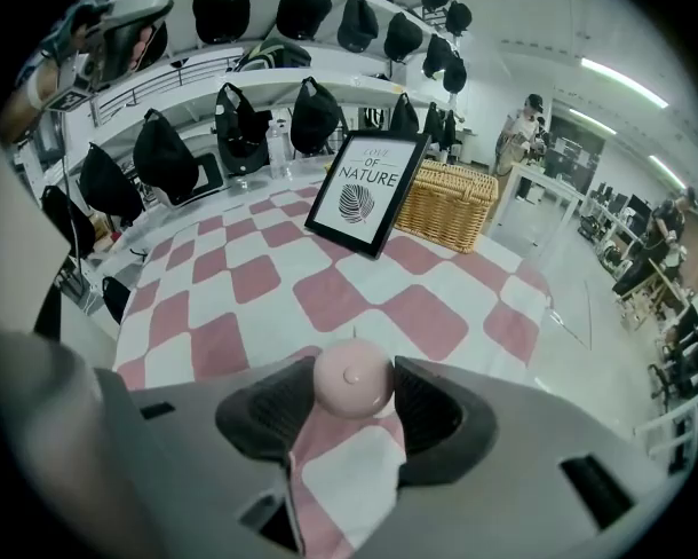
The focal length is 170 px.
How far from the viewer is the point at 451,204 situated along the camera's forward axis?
206 millimetres

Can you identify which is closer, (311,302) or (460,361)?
(460,361)

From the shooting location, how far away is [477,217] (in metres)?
0.195

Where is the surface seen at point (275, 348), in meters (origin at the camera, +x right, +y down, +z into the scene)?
(-0.072, 0.067, 0.155)

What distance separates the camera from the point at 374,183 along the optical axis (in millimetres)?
237

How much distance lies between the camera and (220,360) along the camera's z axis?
14.3 centimetres

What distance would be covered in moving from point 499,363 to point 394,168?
27.7cm

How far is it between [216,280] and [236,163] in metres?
0.402

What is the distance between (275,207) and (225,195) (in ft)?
1.061

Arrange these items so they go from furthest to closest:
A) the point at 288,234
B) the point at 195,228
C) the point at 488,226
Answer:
the point at 488,226 → the point at 195,228 → the point at 288,234

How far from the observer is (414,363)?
0.095 meters

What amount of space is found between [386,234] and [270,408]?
218 millimetres

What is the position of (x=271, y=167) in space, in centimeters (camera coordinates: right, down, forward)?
(-30.1, -42.9, 56.4)

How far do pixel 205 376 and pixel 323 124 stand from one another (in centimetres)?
63.9

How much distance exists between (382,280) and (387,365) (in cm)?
11.7

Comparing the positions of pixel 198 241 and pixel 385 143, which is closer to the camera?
pixel 385 143

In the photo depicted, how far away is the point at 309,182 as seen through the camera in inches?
20.39

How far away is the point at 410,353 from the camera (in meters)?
0.147

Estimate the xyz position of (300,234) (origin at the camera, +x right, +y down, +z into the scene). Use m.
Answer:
(-0.086, -0.080, 0.293)

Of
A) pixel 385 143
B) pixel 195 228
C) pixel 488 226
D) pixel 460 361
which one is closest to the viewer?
pixel 460 361

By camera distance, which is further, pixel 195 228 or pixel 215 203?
pixel 215 203

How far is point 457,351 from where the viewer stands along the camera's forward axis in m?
0.143

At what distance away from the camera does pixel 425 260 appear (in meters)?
0.233
